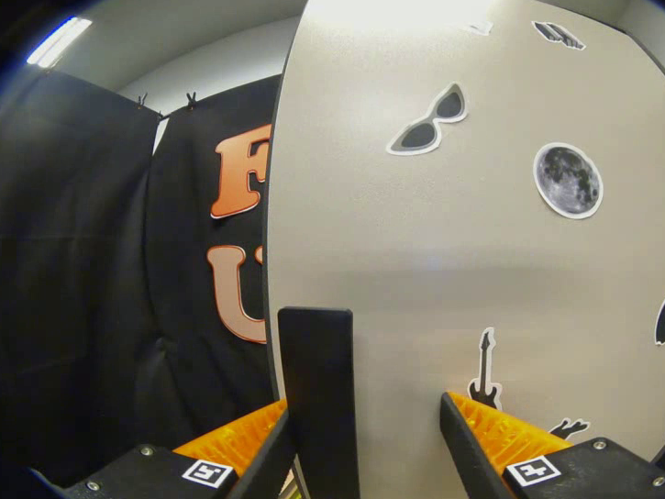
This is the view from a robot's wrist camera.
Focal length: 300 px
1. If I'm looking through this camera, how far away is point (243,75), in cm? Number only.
96.9
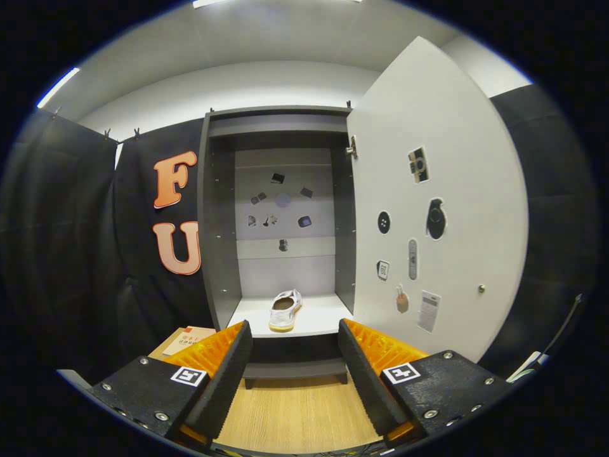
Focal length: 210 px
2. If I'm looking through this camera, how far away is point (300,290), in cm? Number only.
70.0
